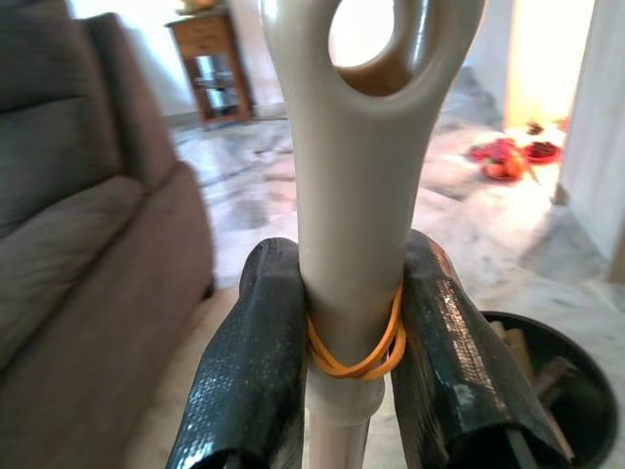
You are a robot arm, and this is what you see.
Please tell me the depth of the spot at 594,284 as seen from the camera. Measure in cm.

109.5

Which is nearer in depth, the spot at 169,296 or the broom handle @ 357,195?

broom handle @ 357,195

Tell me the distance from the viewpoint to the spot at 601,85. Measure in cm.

106.1

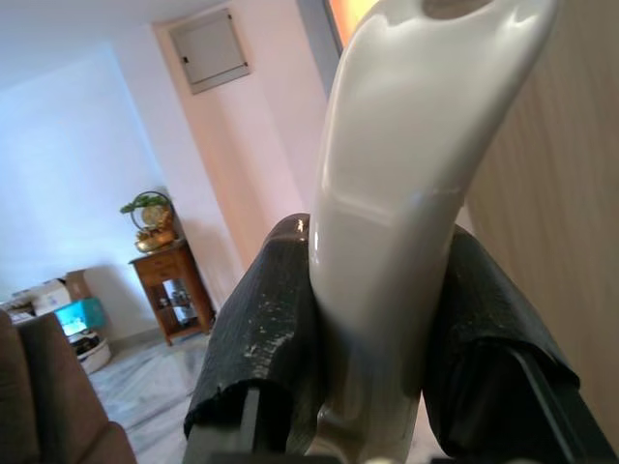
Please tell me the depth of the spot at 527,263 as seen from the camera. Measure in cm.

93.3

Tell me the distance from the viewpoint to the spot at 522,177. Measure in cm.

88.6

